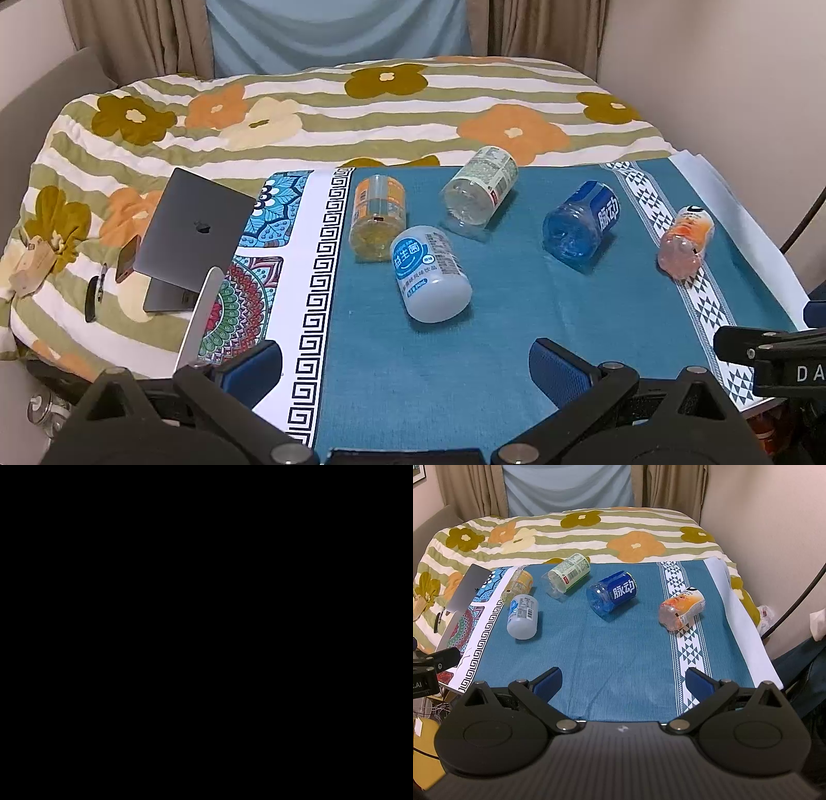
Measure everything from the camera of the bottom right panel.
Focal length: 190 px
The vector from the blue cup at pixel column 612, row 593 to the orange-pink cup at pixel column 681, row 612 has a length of 13.1 cm.
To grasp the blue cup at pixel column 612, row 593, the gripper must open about 6.0 cm.
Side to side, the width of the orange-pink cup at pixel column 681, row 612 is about 5.3 cm.
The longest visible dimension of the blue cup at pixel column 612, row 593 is 10.2 cm.
